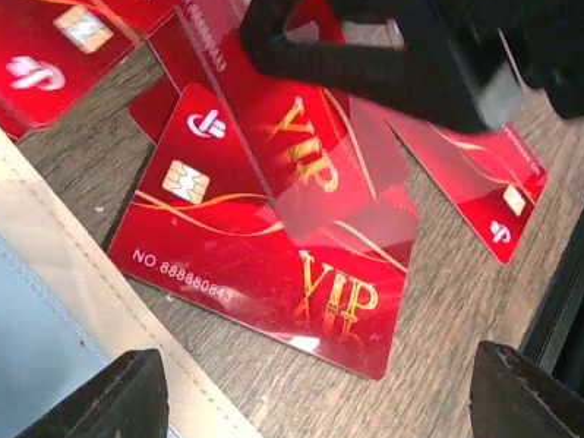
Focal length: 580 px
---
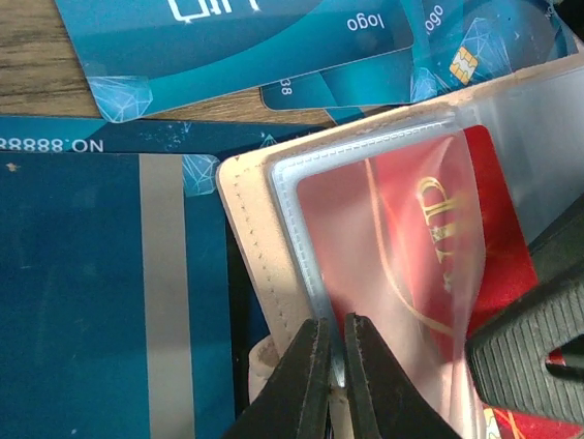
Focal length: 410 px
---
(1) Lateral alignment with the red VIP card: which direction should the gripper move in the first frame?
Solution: left
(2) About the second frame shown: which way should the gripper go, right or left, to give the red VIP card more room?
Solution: left
